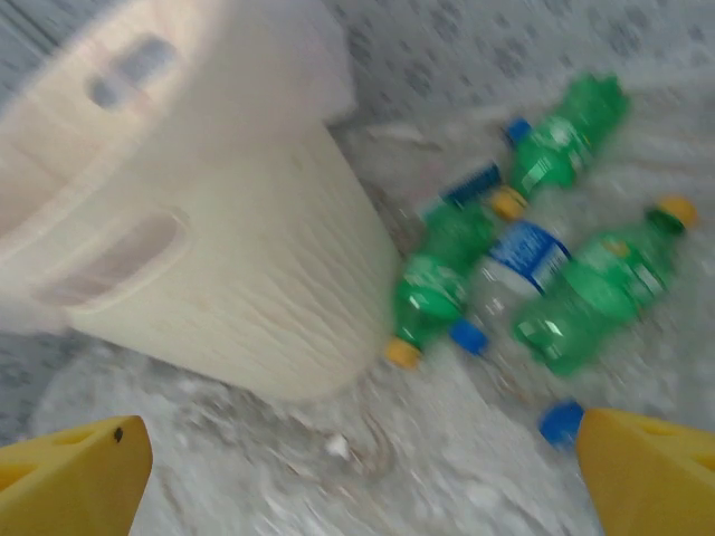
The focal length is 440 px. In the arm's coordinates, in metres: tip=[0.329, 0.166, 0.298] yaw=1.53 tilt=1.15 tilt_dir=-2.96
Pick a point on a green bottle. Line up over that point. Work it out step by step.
Green bottle: pixel (619, 273)
Spot straight below the gripper: below the image
Error right in the image ≈ 0.095 m
Error up in the image ≈ 0.149 m
Image right, in the arm's axes = (cos(yaw), sin(yaw)) = (cos(1.53), sin(1.53)) = (0.041, 0.999)
Image up, in the arm's axes = (-sin(yaw), cos(yaw)) = (-0.999, 0.041)
Move = error right * image right + error up * image up = 0.095 * (0.041, 0.999) + 0.149 * (-0.999, 0.041) = (-0.145, 0.101) m
Target = tip + move = (0.329, 0.166) + (-0.145, 0.101) = (0.184, 0.267) m
Distance to move = sqrt((-0.145)^2 + 0.101^2) = 0.177 m
Lined up already (within 0.02 m)? 0.177 >= 0.02, so no
